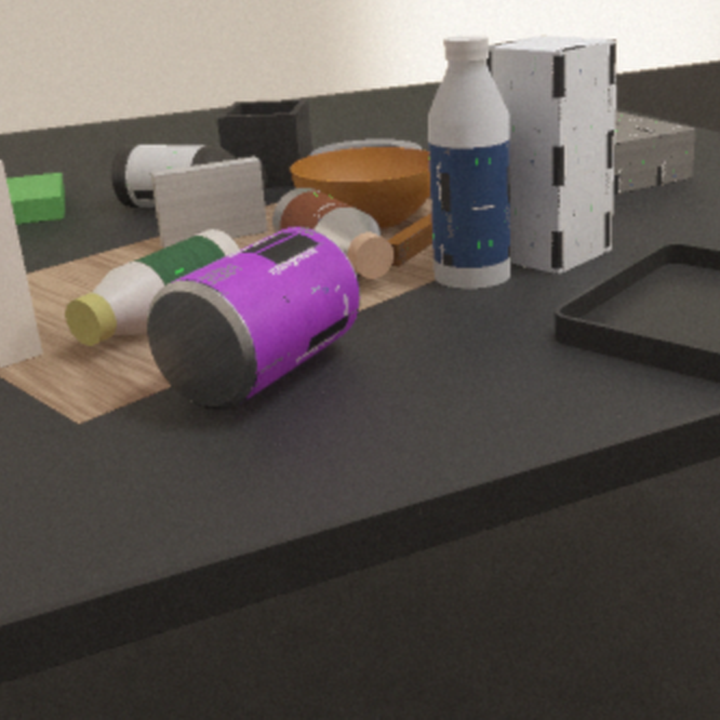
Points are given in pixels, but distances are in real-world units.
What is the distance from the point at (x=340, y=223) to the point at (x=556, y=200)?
roughly 6.0 inches
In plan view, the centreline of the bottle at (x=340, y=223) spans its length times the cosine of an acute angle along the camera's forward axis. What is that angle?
roughly 26°
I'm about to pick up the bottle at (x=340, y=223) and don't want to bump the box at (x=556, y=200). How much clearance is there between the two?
roughly 3.1 inches
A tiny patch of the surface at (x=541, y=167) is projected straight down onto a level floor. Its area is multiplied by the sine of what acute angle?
roughly 0°
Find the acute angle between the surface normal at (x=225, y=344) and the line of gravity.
roughly 90°
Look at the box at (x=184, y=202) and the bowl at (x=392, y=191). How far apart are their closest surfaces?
roughly 1.0 inches
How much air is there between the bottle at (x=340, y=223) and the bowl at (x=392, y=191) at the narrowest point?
roughly 0.3 inches
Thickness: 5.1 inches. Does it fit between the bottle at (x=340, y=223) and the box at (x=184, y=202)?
no
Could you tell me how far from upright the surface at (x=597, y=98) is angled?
roughly 0°
